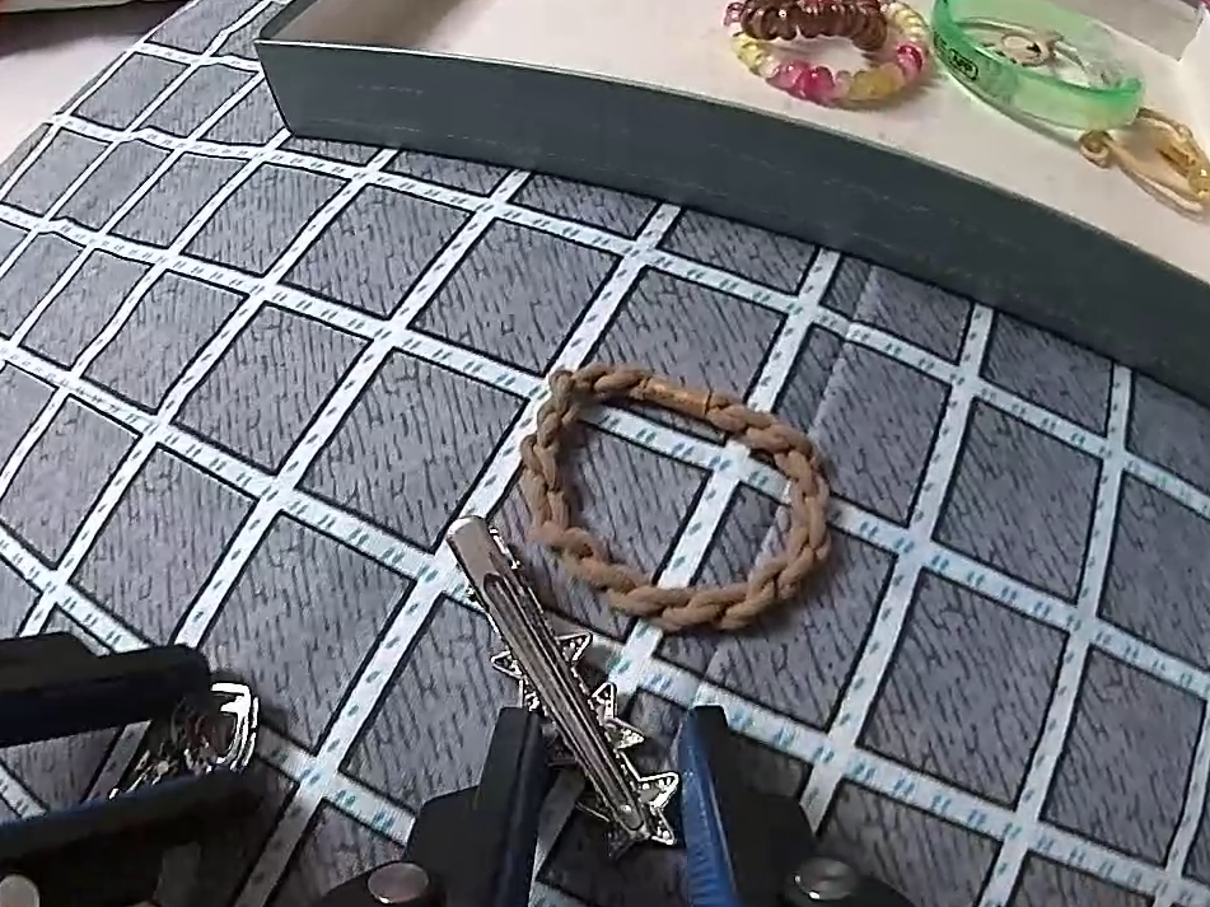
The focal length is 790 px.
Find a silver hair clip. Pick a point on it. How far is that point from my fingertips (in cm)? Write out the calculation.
Where the fingertips would meet: pixel (611, 755), depth ≈ 12.9 cm
Silver hair clip: pixel (629, 798), depth ≈ 12.3 cm
Forward = object depth - fingertip depth = 12.3 - 12.9 = -0.6 cm
Right of the fingertips ≈ 0.3 cm
Down from the fingertips ≈ 0.6 cm
Distance = √(forward² + right² + down²) = √((-0.6)² + 0.3² + 0.6²) = 0.9 cm
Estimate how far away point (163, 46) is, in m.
0.223
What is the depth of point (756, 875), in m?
0.083
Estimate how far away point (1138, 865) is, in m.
0.115
